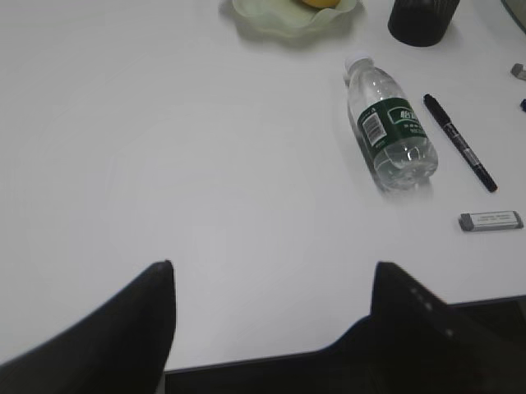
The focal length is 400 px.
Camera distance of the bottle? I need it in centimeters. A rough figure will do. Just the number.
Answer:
40
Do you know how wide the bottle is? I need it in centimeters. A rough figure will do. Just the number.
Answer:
7
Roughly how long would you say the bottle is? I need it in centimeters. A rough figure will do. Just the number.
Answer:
16
